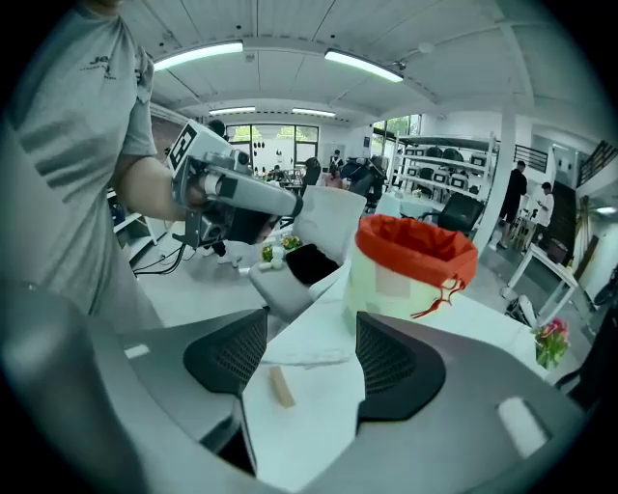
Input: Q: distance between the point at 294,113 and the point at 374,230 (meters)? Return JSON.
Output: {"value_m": 6.20}
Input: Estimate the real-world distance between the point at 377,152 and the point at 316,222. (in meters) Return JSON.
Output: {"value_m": 6.81}
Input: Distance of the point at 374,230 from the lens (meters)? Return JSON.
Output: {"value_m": 0.25}
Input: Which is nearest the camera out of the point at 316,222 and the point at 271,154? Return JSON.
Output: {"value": "point at 316,222"}
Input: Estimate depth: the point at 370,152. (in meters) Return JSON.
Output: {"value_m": 5.61}
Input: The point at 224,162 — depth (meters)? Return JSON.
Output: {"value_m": 0.15}
